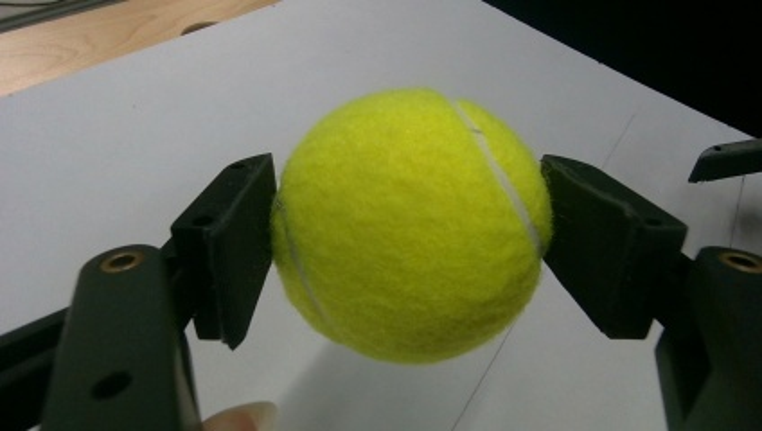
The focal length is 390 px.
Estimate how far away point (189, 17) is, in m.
0.344
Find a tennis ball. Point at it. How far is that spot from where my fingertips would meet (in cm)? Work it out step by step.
Where the fingertips would meet: at (398, 198), depth: about 10.8 cm
Tennis ball: at (412, 223), depth: about 7.8 cm
Ahead = object depth - fingertip depth = 7.8 - 10.8 = -3.0 cm
Right of the fingertips: about 0.2 cm
Down from the fingertips: about 0.6 cm
Total distance = sqrt(ahead^2 + right^2 + down^2) = sqrt((-3.0)^2 + 0.2^2 + 0.6^2) = 3.1 cm
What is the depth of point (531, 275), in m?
0.088
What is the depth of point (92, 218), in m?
0.189
